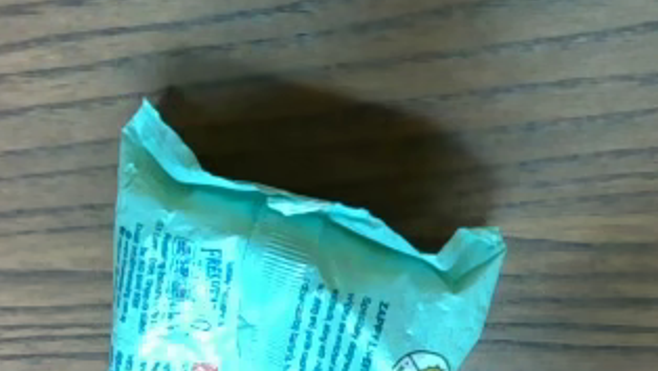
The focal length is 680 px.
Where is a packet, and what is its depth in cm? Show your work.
Location: (294, 332)
Opposite edges: (113, 324), (458, 367)
Size in pixels = sqrt((458 - 113)^2 + (367 - 324)^2) = 348 px
Real size: about 6.8 cm
Depth = focal length * real size / size in pixels = 680 * 6.8 / 348 = 13.3 cm
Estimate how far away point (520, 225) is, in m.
0.151
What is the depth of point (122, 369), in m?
0.136
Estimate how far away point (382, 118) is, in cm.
14.6
